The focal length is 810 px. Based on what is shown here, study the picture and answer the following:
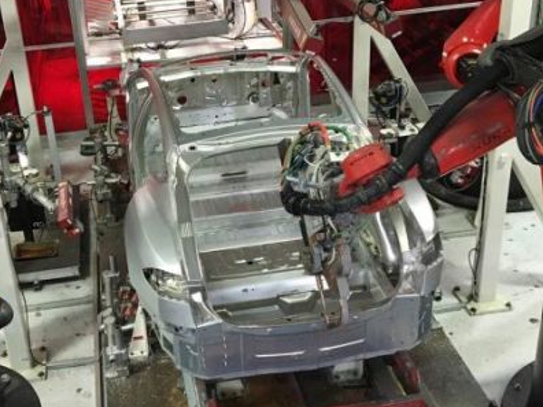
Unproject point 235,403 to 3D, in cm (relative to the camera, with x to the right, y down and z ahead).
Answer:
(-21, 114, 463)

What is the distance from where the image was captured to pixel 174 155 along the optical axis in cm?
468

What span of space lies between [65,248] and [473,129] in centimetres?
417

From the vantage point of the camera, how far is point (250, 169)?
5.57 m

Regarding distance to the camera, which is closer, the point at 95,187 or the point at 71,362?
the point at 71,362

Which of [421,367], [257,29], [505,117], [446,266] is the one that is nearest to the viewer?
[505,117]

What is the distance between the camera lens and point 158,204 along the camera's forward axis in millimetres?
4590

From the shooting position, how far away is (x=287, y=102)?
20.6 feet

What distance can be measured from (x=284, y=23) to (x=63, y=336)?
3.02 meters

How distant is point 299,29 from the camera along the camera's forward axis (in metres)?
5.41

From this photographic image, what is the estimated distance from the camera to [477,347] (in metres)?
5.52

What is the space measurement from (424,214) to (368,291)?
54cm

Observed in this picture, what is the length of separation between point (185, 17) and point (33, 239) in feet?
10.8

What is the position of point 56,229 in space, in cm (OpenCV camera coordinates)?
(-182, 22, 679)

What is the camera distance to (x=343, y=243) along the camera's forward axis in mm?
3619

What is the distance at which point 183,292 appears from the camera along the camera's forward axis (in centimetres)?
407

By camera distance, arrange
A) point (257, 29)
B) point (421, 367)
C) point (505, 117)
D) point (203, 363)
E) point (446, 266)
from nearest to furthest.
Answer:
point (505, 117)
point (203, 363)
point (421, 367)
point (446, 266)
point (257, 29)

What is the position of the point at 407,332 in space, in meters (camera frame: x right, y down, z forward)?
(0.71, 0.68, 4.33)

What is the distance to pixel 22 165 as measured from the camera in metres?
5.61

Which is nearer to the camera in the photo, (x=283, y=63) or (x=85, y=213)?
(x=283, y=63)

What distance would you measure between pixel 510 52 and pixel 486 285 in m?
2.98

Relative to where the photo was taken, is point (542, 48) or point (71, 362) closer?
point (542, 48)

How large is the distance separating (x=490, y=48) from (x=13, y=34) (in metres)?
4.26
